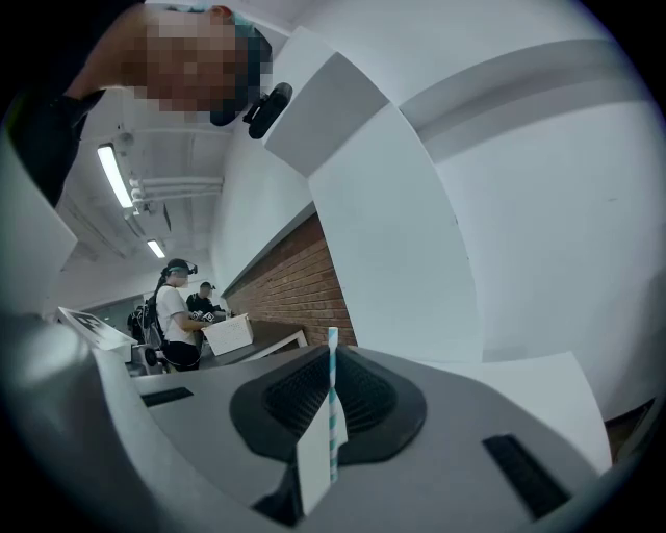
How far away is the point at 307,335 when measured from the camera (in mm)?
1159

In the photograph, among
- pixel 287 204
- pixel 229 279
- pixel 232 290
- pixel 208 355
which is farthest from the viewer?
pixel 232 290

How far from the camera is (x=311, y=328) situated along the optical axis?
109.6 cm

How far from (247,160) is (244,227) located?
60.7cm

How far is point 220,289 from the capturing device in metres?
3.600

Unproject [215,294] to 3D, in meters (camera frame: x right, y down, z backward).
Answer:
(-3.510, 0.856, -3.988)

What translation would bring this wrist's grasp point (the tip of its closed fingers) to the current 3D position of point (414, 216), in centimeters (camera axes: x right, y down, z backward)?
(19.9, -17.1, -23.4)

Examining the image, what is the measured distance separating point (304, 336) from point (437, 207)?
117.8 cm

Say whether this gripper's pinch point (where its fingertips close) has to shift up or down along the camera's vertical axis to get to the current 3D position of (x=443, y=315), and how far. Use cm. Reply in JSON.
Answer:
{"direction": "down", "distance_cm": 7.1}

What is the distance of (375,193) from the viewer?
0.397 meters

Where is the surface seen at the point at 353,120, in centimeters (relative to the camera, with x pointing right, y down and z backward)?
(5.7, -42.4, -35.9)

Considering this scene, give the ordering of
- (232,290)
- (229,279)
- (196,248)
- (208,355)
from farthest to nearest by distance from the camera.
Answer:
1. (196,248)
2. (232,290)
3. (229,279)
4. (208,355)

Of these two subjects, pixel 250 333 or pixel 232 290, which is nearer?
pixel 250 333

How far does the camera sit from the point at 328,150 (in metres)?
0.456

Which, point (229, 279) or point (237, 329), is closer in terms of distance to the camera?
point (237, 329)

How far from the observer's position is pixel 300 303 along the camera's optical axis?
113.7 centimetres

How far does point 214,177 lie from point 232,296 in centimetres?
246.0

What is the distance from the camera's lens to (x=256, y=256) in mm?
1284

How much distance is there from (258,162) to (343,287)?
1.106m

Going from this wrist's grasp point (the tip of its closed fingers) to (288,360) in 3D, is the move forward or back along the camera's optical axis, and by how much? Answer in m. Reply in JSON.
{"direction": "back", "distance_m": 0.022}

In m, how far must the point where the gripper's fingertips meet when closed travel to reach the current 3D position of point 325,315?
0.896

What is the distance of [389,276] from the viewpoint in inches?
16.45

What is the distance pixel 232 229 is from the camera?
166.4cm

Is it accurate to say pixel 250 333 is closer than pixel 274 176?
No

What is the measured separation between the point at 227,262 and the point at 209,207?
151.8cm

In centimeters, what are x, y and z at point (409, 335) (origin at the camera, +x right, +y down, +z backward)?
(21.7, 20.2, -40.2)

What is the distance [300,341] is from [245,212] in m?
1.207
